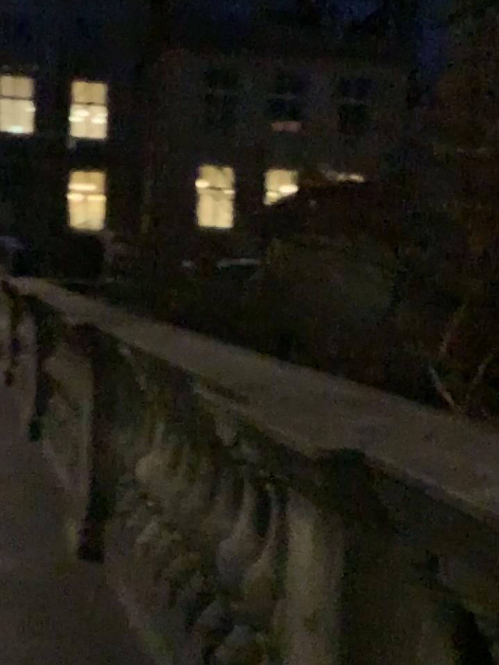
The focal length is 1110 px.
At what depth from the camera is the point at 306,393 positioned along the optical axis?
2.10 meters

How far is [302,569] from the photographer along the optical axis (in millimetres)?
1852

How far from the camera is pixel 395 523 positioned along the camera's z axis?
1.70 meters

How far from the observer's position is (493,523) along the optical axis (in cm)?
127

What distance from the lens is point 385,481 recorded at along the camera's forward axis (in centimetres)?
166

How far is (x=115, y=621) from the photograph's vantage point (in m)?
3.94

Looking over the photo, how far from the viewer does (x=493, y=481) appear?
1398mm
